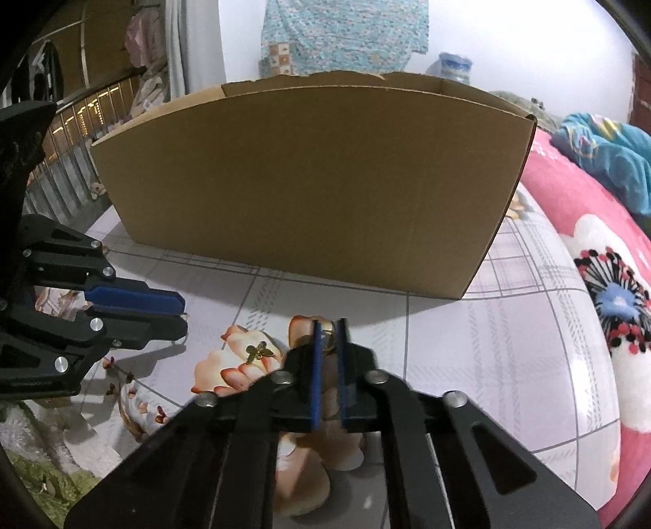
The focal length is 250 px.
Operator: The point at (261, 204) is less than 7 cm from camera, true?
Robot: no
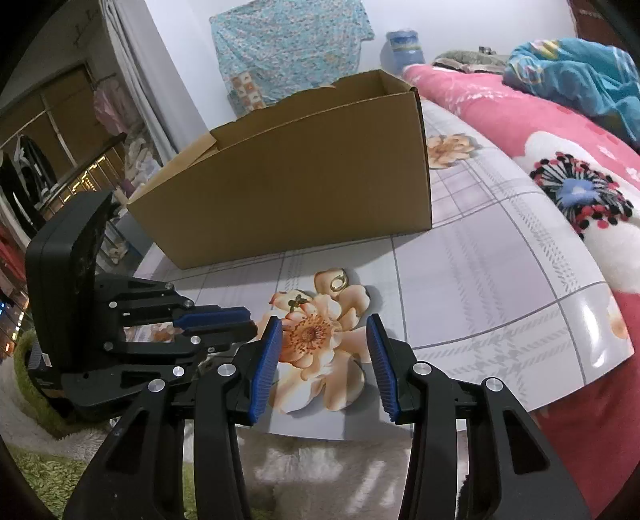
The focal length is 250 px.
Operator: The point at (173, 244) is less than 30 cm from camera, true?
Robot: yes
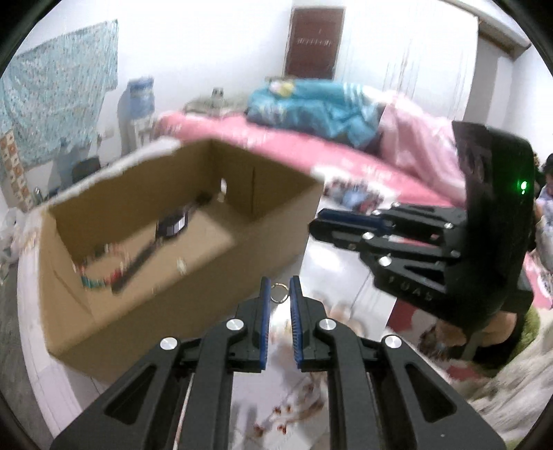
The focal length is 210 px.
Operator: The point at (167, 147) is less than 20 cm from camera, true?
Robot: no
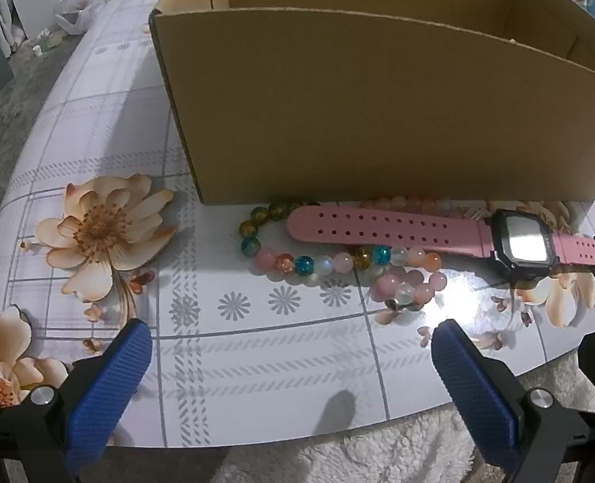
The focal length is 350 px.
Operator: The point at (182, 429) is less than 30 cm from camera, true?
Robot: yes
